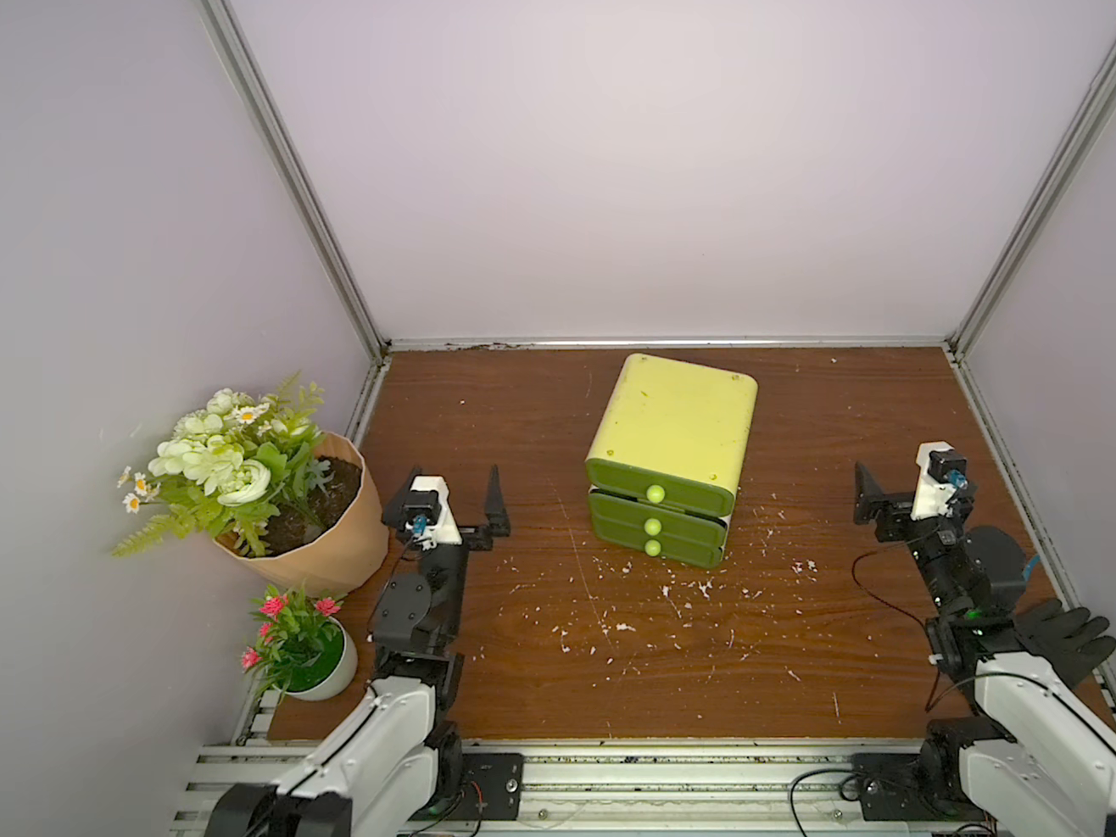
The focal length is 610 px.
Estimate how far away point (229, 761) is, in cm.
78.5
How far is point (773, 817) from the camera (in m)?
0.736
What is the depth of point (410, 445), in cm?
111.2
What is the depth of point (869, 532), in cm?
77.0
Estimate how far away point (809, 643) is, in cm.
86.3
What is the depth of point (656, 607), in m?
0.898
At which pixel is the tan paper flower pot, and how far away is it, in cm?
(328, 542), 77.7 cm
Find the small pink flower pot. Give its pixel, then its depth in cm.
(305, 647), 78.4 cm
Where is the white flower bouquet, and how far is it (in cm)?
(248, 464), 69.0 cm
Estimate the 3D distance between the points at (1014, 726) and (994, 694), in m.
0.029
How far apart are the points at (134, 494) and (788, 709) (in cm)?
80.1
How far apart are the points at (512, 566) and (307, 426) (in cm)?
36.3
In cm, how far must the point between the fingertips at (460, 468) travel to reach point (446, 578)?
14.3
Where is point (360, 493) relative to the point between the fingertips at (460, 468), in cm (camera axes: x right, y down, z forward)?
-14.2, 3.8, 3.8
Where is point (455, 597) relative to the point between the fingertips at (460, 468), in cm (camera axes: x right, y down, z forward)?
1.9, 13.7, -8.3
